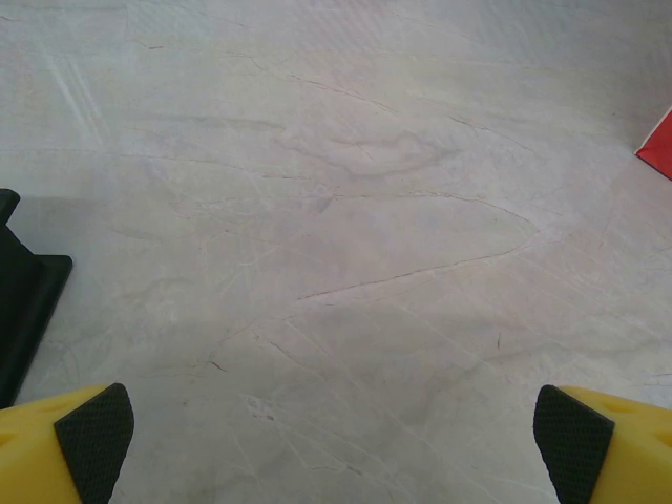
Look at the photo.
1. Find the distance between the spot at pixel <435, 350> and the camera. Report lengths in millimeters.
157
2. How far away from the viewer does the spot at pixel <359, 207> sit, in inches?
7.8
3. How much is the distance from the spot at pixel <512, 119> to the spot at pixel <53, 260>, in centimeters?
24.9
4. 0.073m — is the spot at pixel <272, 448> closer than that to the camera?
No
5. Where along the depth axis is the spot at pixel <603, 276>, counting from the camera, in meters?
0.180
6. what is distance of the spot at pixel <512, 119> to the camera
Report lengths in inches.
9.6
